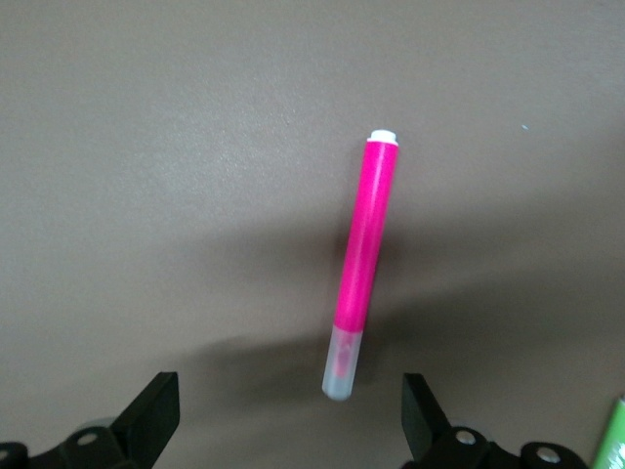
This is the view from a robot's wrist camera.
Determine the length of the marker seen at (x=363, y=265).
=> 132 mm
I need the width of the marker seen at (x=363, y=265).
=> 15 mm
